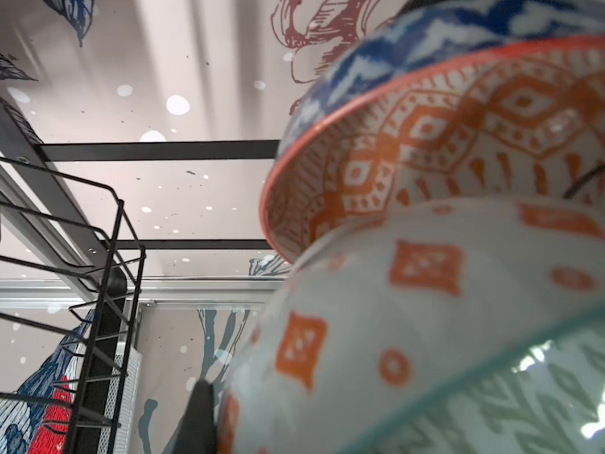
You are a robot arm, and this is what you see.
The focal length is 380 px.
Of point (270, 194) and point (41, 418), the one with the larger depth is point (41, 418).
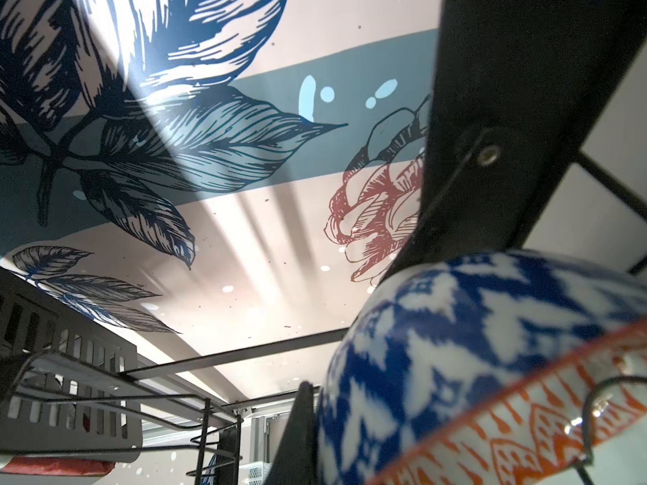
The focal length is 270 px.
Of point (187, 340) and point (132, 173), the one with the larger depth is point (187, 340).
